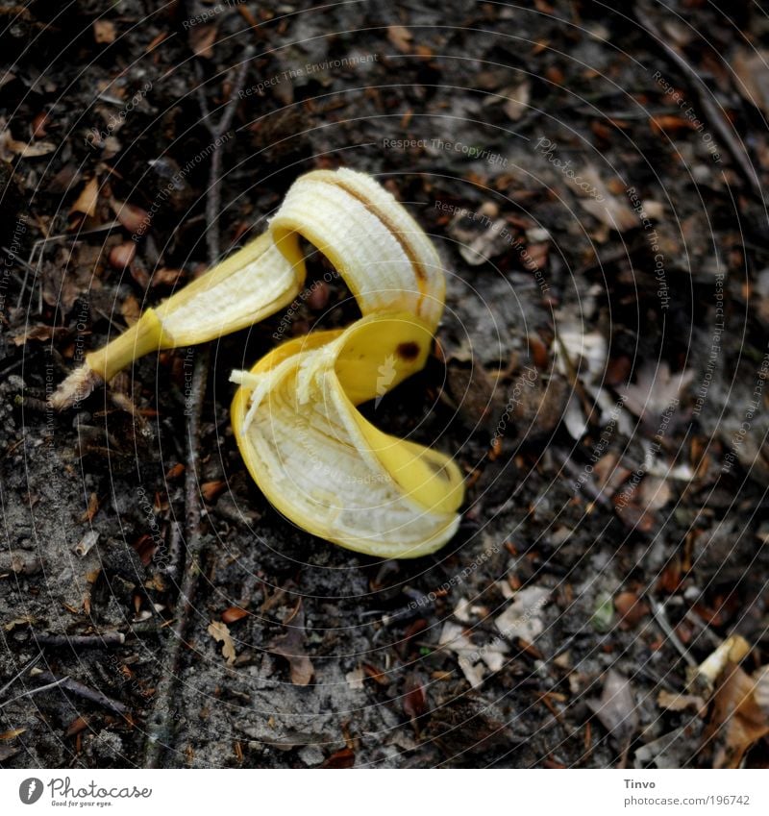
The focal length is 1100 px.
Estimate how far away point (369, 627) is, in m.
0.512
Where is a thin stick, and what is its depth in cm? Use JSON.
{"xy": [194, 433], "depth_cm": 52.3}
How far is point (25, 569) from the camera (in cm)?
49.1
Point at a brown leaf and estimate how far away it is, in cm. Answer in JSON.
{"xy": [295, 647], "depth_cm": 50.7}
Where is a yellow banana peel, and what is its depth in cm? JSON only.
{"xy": [322, 367], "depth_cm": 48.1}
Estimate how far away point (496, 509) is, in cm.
53.0
